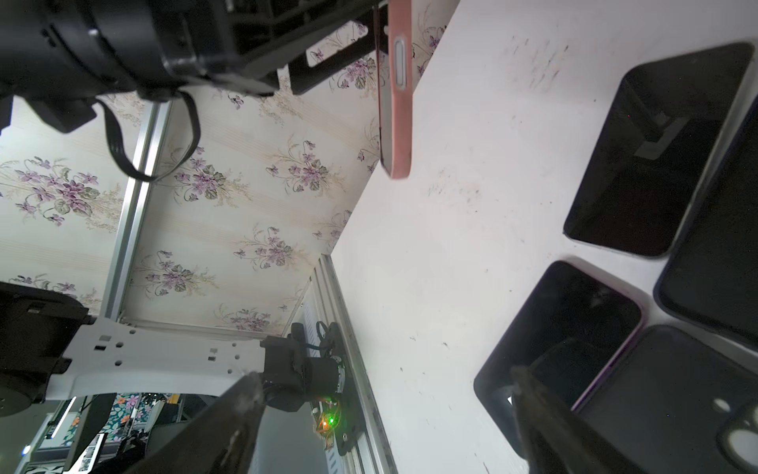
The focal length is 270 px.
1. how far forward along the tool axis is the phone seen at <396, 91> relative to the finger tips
8.2 cm
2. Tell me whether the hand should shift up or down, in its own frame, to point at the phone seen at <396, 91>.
up
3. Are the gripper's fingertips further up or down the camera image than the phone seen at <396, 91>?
down
